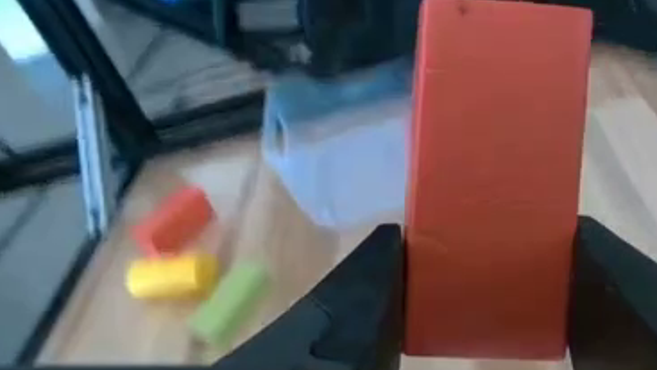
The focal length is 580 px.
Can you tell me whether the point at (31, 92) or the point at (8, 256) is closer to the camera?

The point at (8, 256), I think.

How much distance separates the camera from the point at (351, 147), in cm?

About 40.7 centimeters from the camera.

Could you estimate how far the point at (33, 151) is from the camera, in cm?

72.0 centimeters, roughly.

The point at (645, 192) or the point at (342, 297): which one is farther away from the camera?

Farther: the point at (645, 192)

